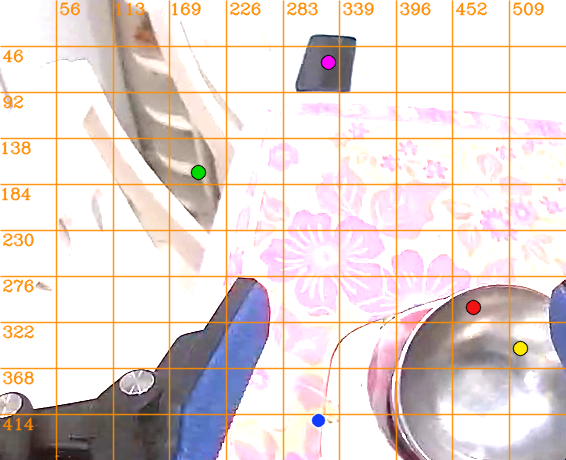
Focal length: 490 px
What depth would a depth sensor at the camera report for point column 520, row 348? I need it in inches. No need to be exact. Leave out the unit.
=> 10
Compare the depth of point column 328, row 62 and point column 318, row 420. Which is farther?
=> point column 328, row 62
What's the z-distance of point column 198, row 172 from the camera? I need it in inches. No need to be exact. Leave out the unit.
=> 54
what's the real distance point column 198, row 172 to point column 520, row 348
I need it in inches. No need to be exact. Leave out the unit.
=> 47
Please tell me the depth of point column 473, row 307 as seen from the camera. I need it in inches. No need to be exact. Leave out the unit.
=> 10
